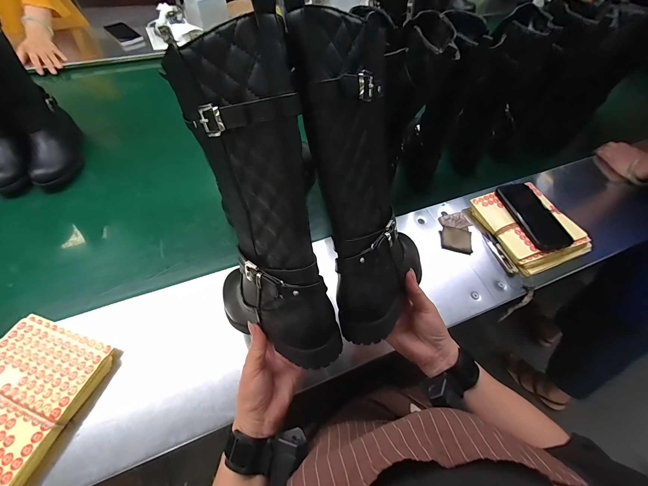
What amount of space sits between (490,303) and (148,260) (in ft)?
2.15

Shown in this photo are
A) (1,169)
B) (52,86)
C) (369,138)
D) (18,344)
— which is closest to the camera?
(369,138)

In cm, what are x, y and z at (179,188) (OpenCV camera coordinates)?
(-31.4, -11.9, 61.4)

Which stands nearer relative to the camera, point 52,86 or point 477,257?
point 477,257

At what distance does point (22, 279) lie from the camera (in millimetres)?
535

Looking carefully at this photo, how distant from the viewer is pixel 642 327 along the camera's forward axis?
3.217 ft

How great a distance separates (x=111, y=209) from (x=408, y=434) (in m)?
0.77

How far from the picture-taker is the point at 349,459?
254 mm

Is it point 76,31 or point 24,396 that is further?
point 76,31

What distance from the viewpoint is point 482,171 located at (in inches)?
31.38

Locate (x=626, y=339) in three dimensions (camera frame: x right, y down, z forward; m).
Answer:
(1.105, 0.351, 1.035)

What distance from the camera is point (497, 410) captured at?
0.36m

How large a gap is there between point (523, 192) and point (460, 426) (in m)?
0.55

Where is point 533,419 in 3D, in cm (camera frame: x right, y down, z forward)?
(26.6, 22.4, 36.0)

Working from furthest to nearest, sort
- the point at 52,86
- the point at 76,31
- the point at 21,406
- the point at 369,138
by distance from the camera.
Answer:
the point at 76,31, the point at 52,86, the point at 21,406, the point at 369,138

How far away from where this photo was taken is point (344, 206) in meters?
0.28

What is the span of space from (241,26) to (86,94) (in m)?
1.09

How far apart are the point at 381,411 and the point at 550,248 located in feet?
1.49

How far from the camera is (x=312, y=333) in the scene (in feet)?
0.94

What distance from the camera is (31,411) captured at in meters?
0.37

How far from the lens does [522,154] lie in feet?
2.56

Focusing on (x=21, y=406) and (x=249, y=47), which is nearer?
(x=249, y=47)

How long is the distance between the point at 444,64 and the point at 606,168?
0.71 metres
